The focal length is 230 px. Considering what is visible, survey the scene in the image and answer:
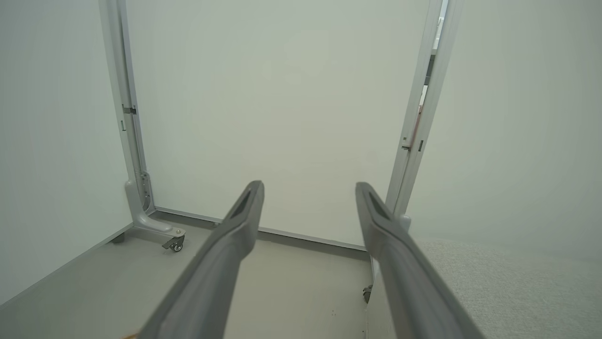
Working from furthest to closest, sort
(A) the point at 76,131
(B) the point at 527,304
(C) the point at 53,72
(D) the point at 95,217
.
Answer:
(D) the point at 95,217, (A) the point at 76,131, (C) the point at 53,72, (B) the point at 527,304

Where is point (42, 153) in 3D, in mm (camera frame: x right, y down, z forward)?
(-661, -38, 561)

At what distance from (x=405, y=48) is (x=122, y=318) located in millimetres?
1084

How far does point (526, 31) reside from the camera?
0.566 metres

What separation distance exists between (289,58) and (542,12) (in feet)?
2.194

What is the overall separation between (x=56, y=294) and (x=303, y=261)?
0.780m

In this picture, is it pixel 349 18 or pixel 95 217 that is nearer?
pixel 349 18

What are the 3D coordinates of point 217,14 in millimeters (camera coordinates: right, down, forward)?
(-254, -471, 698)

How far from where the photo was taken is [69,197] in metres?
0.640

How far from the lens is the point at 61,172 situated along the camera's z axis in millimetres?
611

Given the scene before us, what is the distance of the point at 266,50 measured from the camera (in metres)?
0.708

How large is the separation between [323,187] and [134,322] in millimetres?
671

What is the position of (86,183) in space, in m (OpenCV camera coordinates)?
(-0.653, 0.047, 0.685)

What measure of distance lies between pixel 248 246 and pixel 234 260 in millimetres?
10

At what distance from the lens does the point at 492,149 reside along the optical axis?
0.668 meters

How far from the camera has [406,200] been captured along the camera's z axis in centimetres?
77.0

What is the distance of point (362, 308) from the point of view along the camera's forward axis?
2.293 feet

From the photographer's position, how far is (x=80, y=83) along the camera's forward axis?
0.619 meters

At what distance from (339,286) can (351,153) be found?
0.447 metres

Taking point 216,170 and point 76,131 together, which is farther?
point 216,170

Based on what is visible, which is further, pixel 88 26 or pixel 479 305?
pixel 88 26

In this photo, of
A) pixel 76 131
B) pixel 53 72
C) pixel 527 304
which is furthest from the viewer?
pixel 76 131

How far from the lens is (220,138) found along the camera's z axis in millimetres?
837
